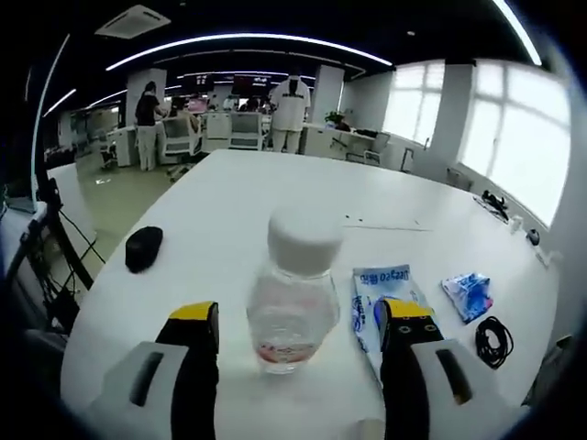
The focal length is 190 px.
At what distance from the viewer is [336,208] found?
1.580 ft

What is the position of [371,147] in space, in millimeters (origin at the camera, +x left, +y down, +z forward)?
(-1300, -1295, 3187)

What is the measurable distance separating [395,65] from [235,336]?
561.5cm

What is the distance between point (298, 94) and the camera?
2193 millimetres

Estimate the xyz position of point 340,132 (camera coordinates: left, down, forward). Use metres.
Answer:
(-0.712, -1.486, 3.066)

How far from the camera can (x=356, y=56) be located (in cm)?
356.2

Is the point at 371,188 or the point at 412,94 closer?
the point at 371,188

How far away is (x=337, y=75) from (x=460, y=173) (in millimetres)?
4881

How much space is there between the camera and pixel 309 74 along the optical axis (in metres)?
4.991

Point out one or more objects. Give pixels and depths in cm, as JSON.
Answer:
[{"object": "bottle", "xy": [296, 294], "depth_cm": 8.3}]

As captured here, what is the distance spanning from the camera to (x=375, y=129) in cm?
453.6

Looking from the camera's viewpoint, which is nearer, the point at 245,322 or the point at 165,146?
the point at 245,322

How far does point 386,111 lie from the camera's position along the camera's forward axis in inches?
157.41

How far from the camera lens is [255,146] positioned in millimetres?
2437

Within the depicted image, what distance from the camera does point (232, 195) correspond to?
0.467 m

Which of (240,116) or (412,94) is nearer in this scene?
(240,116)

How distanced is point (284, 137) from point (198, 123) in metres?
1.295

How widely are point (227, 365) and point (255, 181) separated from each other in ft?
1.617
